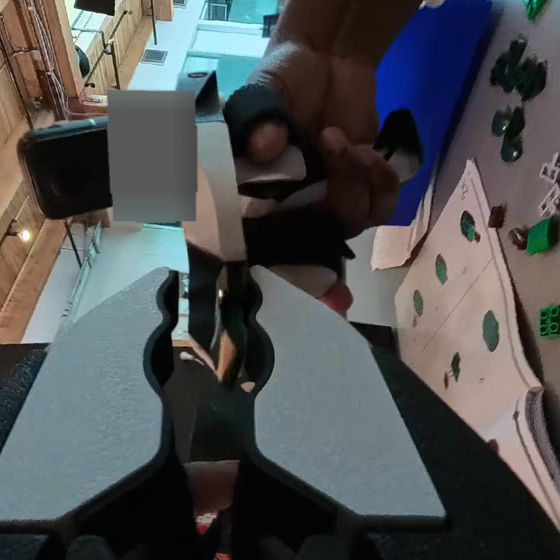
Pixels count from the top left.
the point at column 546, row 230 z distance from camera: 10.5 inches
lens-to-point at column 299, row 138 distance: 6.8 inches
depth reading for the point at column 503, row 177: 13.2 inches
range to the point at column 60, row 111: 176.4 inches
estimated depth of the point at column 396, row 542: 2.4 inches
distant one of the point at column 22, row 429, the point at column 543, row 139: the point at column 543, row 139
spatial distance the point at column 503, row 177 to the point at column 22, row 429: 13.3 inches
